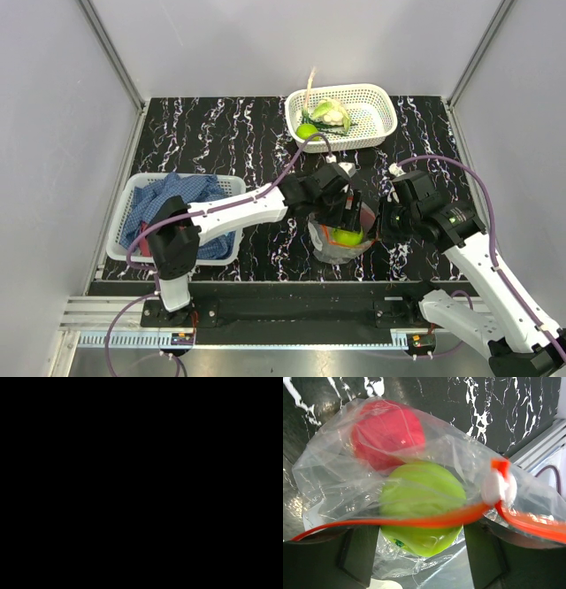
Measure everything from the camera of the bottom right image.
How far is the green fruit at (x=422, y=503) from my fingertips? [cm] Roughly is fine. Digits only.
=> 3
